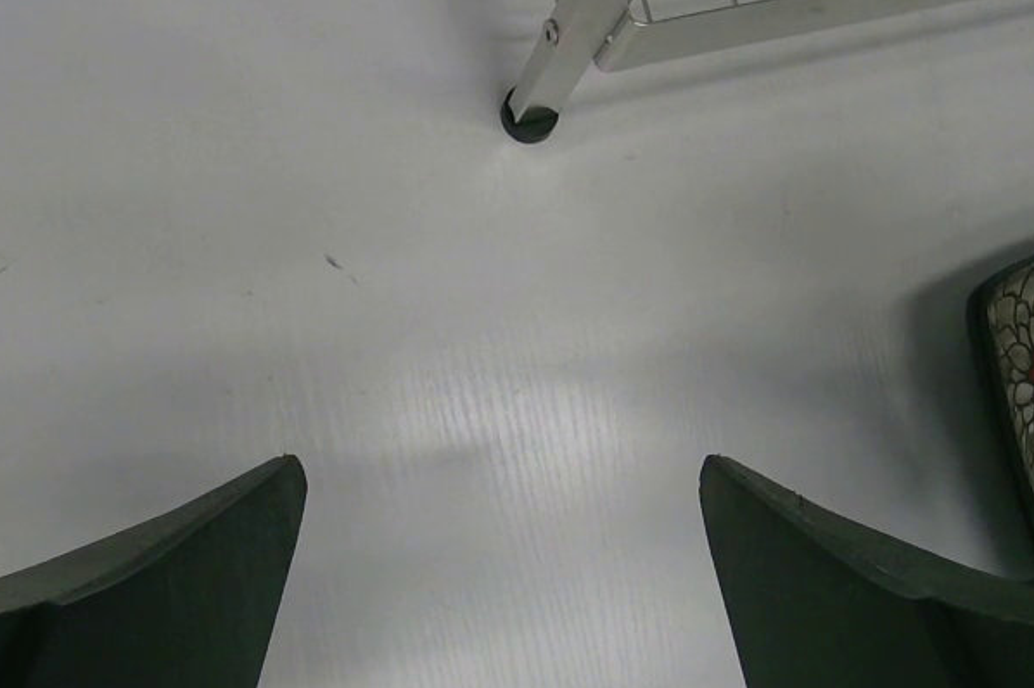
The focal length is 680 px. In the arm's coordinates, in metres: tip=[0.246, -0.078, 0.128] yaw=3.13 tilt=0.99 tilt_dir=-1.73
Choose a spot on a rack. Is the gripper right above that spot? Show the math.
Rack: pixel (600, 21)
Spot straight below the gripper: (438, 463)
Offset right in the picture ≈ 0.040 m
Offset up in the picture ≈ 0.138 m
Picture right, in the arm's axes = (cos(yaw), sin(yaw)) = (cos(3.13), sin(3.13)) = (-1.000, 0.012)
Picture up, in the arm's axes = (-sin(yaw), cos(yaw)) = (-0.012, -1.000)
Move = offset right × picture right + offset up × picture up = 0.040 × (-1.000, 0.012) + 0.138 × (-0.012, -1.000) = (-0.042, -0.138) m
Goal = tip + move = (0.246, -0.078) + (-0.042, -0.138) = (0.204, -0.216) m
Distance to move = √((-0.042)² + (-0.138)²) = 0.144 m
Lined up (within 0.02 m)? 0.144 ≥ 0.02, so no
